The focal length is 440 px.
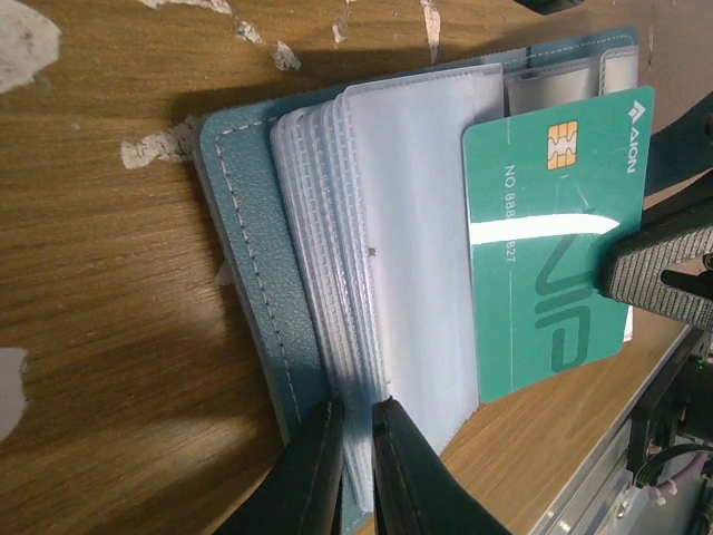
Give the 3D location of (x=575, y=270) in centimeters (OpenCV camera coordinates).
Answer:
(6.3, -0.1, 12.5)

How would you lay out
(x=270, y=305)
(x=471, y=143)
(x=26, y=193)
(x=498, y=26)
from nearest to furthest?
(x=26, y=193) < (x=270, y=305) < (x=471, y=143) < (x=498, y=26)

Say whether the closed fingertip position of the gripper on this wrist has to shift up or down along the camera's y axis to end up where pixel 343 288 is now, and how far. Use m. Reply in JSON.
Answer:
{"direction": "up", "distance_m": 0.031}

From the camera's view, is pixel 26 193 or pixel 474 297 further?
pixel 474 297

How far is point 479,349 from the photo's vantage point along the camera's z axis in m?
0.124

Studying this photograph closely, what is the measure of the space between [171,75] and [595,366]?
24.2 cm

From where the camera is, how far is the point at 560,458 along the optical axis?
0.219 m

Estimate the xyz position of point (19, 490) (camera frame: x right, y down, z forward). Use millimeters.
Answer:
(-49, 32, 63)

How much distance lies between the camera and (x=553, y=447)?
20.9 centimetres

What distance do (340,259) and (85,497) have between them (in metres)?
0.057

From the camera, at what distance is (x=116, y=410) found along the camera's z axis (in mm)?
71

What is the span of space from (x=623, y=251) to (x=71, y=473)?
137 mm

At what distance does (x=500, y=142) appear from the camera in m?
0.103

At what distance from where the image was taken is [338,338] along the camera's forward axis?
0.087m

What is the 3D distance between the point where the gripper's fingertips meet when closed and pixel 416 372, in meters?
0.019

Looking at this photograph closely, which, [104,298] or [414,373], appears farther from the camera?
[414,373]

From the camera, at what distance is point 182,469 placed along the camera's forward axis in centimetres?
8.0

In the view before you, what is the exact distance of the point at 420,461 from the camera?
0.215 ft

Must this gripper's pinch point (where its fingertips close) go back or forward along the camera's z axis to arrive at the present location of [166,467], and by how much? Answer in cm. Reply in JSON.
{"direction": "back", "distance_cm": 1.7}

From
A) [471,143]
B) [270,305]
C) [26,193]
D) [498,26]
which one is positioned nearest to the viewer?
[26,193]

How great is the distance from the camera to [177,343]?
0.076 meters

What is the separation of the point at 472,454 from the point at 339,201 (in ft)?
0.390

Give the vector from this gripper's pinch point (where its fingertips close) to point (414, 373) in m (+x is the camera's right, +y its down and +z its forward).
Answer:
(0.013, -0.010, 0.007)

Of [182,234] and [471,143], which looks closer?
[182,234]

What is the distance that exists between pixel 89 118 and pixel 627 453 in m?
0.379

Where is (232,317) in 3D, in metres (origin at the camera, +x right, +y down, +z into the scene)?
(-0.023, 0.008, 0.082)

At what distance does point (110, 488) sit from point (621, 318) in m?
0.143
